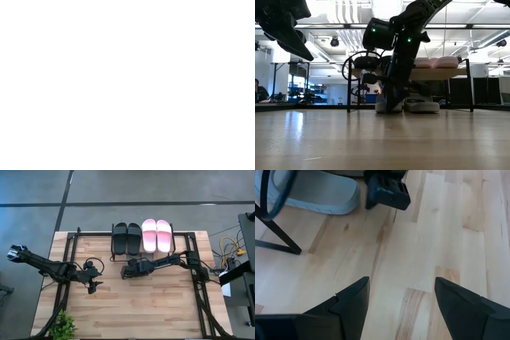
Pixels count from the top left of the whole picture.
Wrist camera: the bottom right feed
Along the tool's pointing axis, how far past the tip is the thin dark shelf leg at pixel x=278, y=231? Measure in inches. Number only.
4.3
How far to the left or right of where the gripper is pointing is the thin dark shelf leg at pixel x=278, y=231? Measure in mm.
left: 161
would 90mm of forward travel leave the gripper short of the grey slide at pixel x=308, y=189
yep
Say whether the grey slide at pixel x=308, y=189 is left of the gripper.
yep
